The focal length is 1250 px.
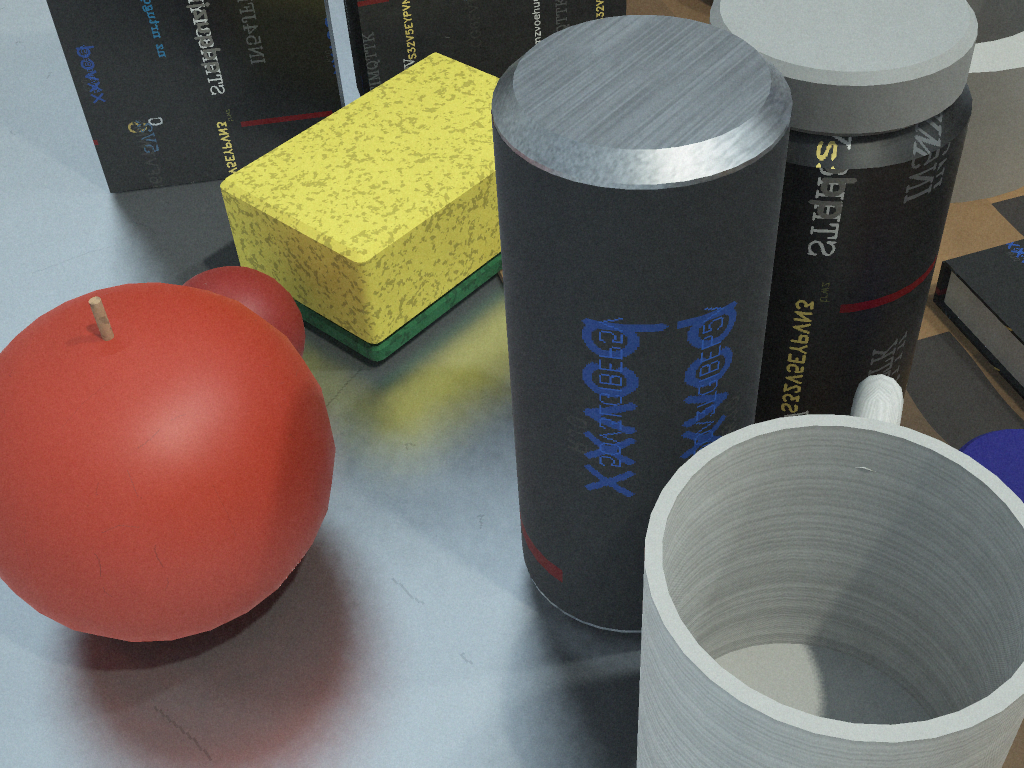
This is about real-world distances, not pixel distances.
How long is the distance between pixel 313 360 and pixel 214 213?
8.7 cm

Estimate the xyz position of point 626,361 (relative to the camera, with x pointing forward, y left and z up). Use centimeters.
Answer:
(23.0, -2.1, 0.4)

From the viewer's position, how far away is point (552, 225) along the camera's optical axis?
8.48 inches

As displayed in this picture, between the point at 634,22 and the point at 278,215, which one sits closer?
the point at 634,22

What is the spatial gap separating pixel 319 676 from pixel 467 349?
116mm

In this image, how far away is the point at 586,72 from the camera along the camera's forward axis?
0.725 ft

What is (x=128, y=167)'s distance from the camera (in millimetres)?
434

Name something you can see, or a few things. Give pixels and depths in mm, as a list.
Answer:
- sponge (379, 207): 355 mm

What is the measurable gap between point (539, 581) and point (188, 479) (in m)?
0.088

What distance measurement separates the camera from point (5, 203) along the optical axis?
44.0 cm

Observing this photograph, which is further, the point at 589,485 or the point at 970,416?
the point at 970,416

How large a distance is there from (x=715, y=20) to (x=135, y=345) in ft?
0.463

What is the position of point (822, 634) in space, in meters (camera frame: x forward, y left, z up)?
(0.282, -0.070, -0.056)

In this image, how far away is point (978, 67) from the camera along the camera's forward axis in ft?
1.236

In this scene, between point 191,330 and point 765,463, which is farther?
point 191,330

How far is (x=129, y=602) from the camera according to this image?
10.36 inches

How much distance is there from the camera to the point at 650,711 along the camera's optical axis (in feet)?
0.761

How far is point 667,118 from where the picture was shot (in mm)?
209
